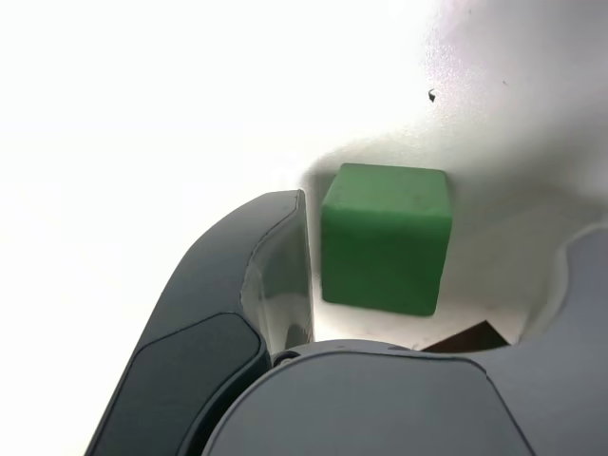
Between the point at [427, 179] and the point at [141, 158], the more distant from the lens is the point at [141, 158].
The 3D distance between the point at [427, 179] and the point at [88, 317] comes to 23.7 cm.
Looking through the camera, the point at [389, 303] is about 12.1 cm away.
The range from the camera to the point at [70, 123] is 17.4 cm.
Measured from the camera, the point at [17, 167] is 19.8 cm away.
From the lens, the point at [94, 348] is about 26.8 cm away.
